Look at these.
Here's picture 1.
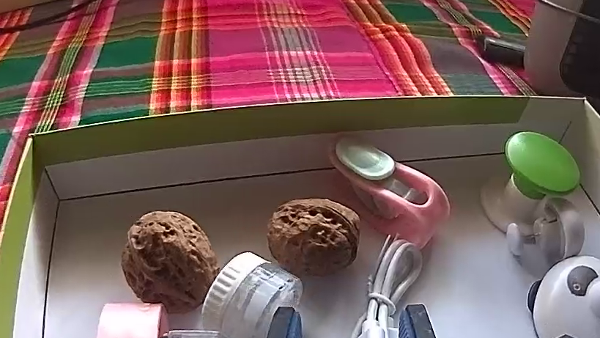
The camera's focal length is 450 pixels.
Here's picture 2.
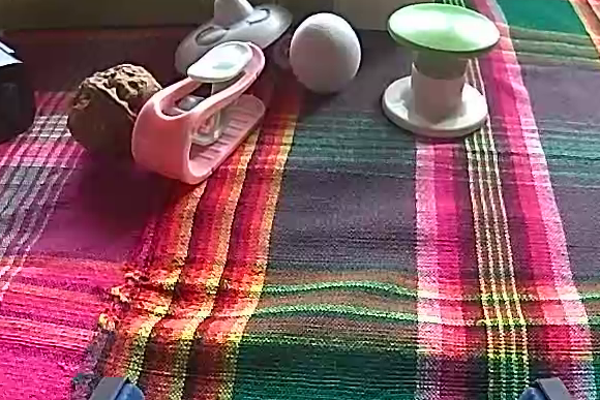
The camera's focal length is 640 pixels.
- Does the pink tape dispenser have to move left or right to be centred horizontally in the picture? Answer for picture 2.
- right
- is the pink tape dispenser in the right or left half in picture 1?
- right
